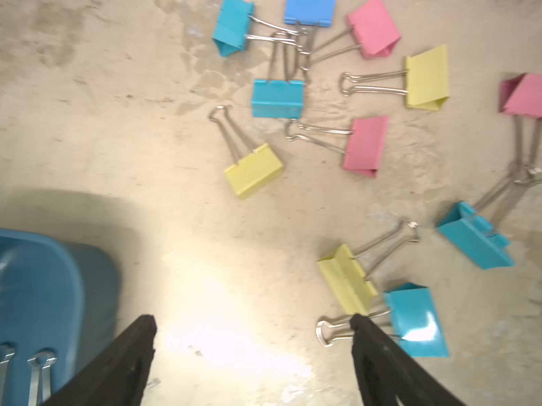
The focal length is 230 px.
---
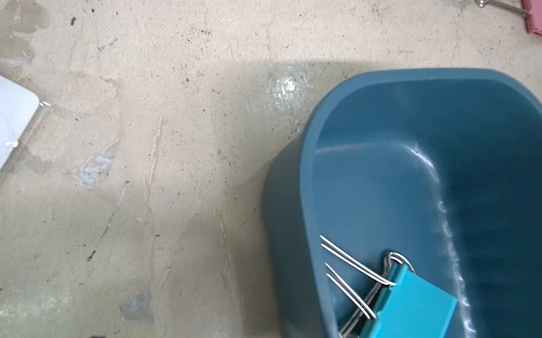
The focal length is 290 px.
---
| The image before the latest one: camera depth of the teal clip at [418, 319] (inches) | 8.0 |
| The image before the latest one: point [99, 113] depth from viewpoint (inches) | 9.7 |
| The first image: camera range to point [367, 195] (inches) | 9.3 |
